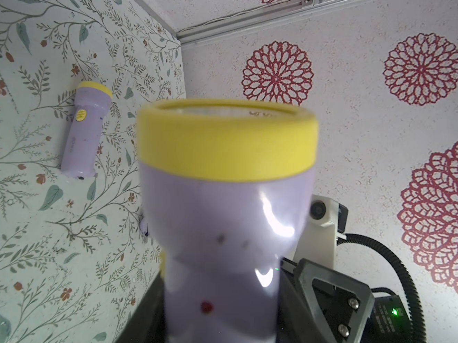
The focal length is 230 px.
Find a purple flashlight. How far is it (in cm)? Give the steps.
Location: (92, 93)
Endpoints: (77, 177), (96, 82)
Span in the image = √((96 − 77)² + (177 − 82)²) = 97 px
Real span ≈ 11.8 cm
Distance from the camera = focal length × real span ÷ span in the image = 230 × 11.8 ÷ 97 = 28.0 cm
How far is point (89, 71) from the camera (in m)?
0.344
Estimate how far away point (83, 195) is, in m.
0.313
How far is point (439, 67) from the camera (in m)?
0.568
